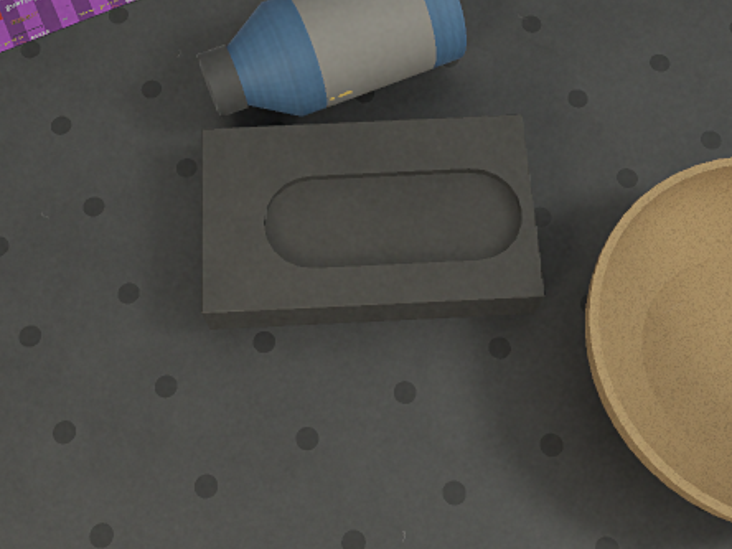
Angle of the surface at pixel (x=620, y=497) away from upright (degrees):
90°
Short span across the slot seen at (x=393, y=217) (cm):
4 cm
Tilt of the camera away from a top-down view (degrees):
18°
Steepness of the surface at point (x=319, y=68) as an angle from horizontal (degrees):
49°
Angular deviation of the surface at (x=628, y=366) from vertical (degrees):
58°
